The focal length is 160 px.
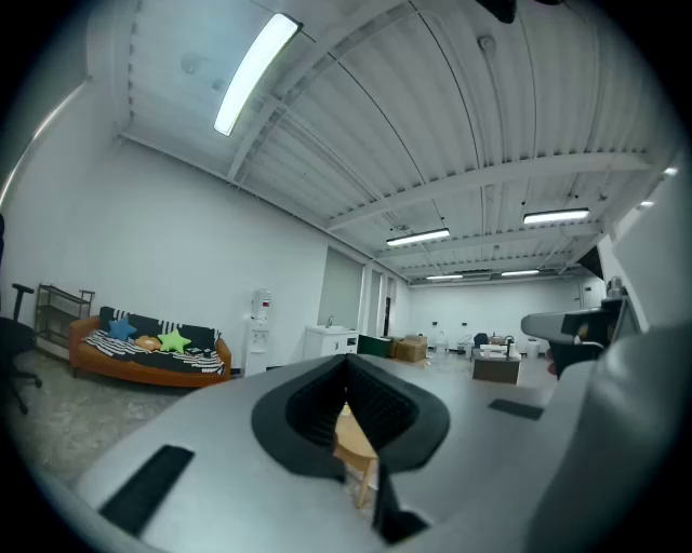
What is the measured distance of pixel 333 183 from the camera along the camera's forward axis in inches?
83.39

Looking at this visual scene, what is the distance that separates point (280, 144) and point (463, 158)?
208.6 centimetres

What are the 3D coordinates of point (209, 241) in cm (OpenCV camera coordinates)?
(-176.8, -45.7, 176.5)

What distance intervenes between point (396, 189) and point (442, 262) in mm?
3577

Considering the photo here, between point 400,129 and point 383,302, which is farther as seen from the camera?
point 383,302

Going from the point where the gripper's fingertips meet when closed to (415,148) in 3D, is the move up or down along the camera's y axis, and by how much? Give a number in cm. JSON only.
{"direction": "up", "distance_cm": 143.5}

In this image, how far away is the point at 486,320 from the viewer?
435.6 centimetres

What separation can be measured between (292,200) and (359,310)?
10.082 ft

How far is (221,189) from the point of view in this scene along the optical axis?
1.844 m

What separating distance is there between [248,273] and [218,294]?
1.628 feet

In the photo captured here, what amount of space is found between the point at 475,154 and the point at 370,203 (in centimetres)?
159.2

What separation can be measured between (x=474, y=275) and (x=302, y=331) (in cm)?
557.2

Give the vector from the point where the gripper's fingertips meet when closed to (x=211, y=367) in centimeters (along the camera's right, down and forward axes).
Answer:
(-128.9, 83.9, 108.5)

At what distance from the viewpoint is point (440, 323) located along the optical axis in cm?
530.3

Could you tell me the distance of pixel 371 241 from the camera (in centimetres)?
388.7

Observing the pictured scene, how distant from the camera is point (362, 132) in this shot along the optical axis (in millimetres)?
1325

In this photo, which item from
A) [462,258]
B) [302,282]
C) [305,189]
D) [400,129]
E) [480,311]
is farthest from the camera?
[480,311]

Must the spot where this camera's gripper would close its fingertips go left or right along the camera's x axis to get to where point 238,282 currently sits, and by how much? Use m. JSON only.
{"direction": "left", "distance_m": 1.473}

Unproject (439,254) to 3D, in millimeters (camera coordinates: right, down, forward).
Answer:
(2607, -592, 4045)

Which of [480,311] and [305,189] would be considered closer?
[305,189]

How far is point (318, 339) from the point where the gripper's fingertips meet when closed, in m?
2.695

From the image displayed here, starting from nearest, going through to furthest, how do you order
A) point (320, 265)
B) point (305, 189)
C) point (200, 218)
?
point (200, 218)
point (305, 189)
point (320, 265)

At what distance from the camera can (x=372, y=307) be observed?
15.643 feet

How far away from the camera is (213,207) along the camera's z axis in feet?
5.871

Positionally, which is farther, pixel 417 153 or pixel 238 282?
pixel 238 282

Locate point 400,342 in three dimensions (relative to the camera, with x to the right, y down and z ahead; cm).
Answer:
(155.0, 183.0, 412.6)

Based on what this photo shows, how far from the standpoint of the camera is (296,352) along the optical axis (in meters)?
2.634
